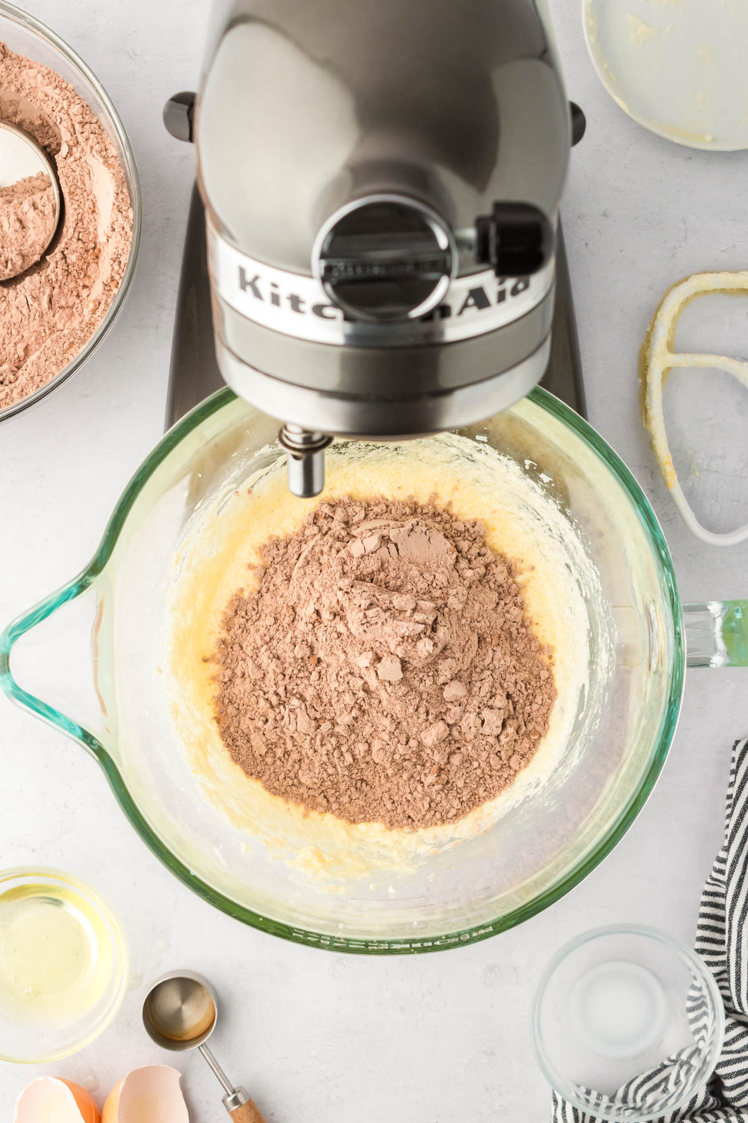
Operator: What width must the gripper clear to close on the black mixer knob at pixel (513, 239) (cm)?
Robot: 2 cm
Operator: What's the chocolate cookie dry ingredient at pixel (383, 667)'s width (cm)?
Robot: 16 cm
Operator: How do the black mixer knob at pixel (513, 239) and the mixer attachment shaft at pixel (304, 460) compare, which is closer to the camera?
Robot: the black mixer knob
Operator: Is the mixer attachment shaft at pixel (304, 460) more than 3 cm in width?
Robot: no
Operator: Which object has the greater depth, the kitchenaid logo text at pixel (335, 329) or the chocolate cookie dry ingredient at pixel (383, 667)?
Robot: the chocolate cookie dry ingredient
Operator: How far apart are the mixer attachment shaft at pixel (304, 460) and the kitchenaid logo text at pixel (335, 329) in real space, point to point (cm)?
Robot: 7 cm
Operator: What is the Euclidean distance between the chocolate cookie dry ingredient at pixel (383, 667) and the black mixer knob at pixel (513, 239) (cm)?
Robot: 28 cm
Operator: how long is the kitchenaid logo text at pixel (335, 329)
Use cm.
Robot: 10 cm
